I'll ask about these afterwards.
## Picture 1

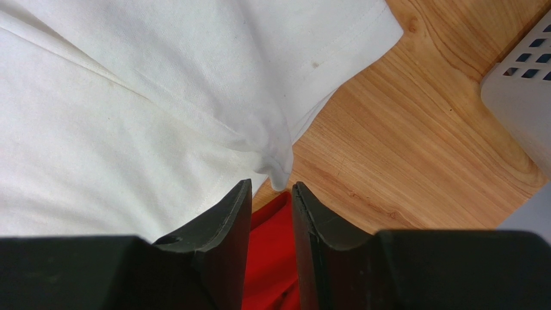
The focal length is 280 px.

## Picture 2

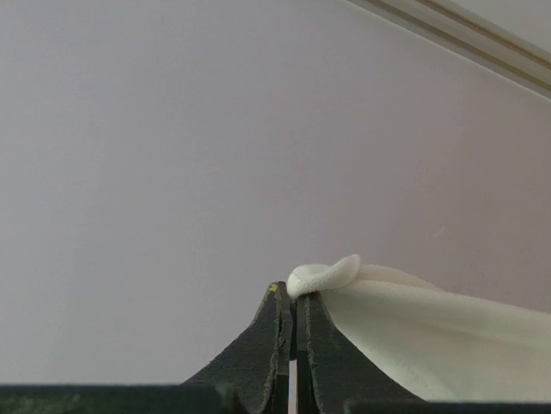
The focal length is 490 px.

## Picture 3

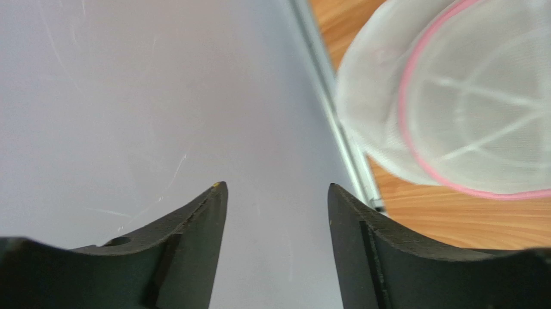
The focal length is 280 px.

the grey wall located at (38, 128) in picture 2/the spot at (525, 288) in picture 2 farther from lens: The spot at (525, 288) in picture 2
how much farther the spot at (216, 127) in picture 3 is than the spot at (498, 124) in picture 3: 55 millimeters
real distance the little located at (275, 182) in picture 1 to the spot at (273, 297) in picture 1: 105 millimeters
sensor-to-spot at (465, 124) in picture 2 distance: 513 millimeters
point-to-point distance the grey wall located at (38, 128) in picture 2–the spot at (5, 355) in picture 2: 161 millimeters
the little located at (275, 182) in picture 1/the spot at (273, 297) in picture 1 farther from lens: The spot at (273, 297) in picture 1
